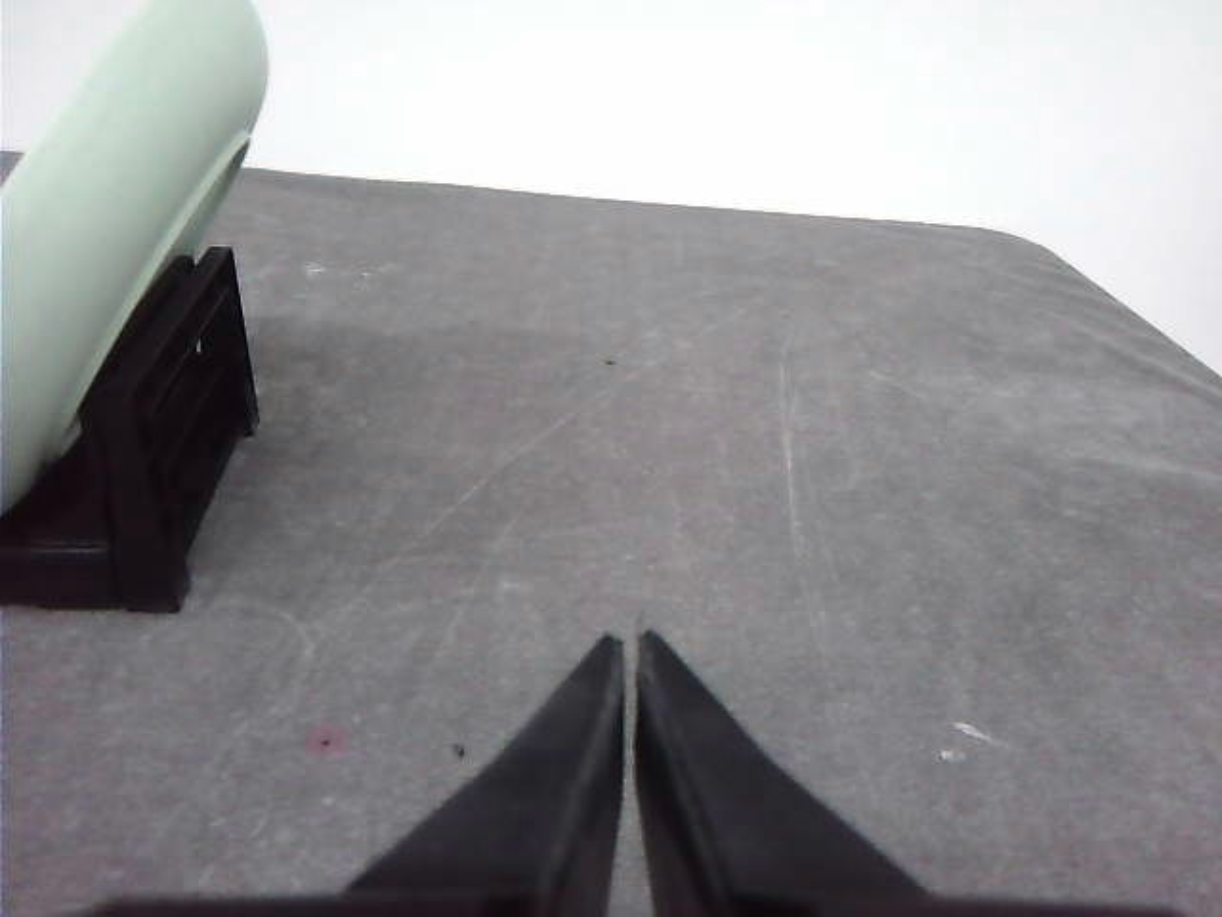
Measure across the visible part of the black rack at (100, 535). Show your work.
Real span ≈ 13.1 cm
Opposite edges: (72, 605), (221, 249)
Span in the image = √((221 - 72)² + (605 - 249)²) = 386 px
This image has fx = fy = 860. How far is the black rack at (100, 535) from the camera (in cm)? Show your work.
Depth = focal length · real span / span in the image = 860 · 13.1 / 386 = 29.2 cm
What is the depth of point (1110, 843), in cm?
24.1
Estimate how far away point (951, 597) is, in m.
0.323
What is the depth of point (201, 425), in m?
0.312
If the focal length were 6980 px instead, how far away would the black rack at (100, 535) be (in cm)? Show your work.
Depth = focal length · real span / span in the image = 6980 · 13.1 / 386 = 236.9 cm
